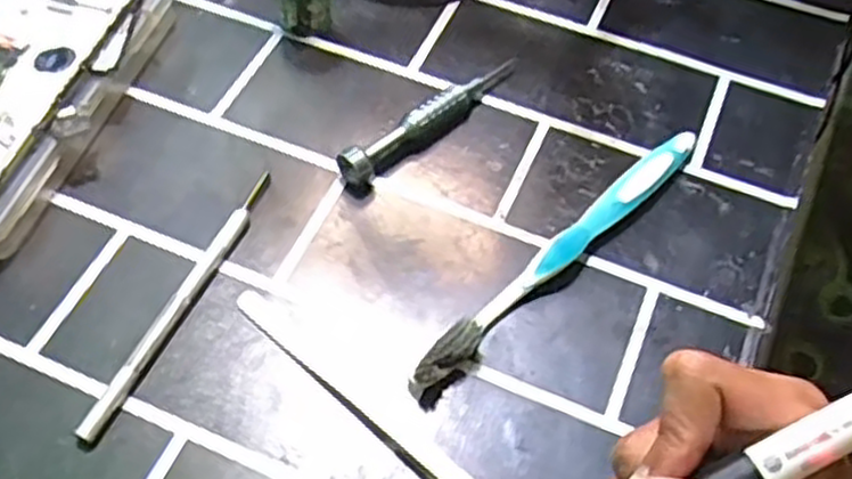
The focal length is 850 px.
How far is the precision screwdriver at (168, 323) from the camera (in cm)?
36.1
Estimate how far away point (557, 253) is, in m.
0.366
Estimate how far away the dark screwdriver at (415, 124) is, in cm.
41.9
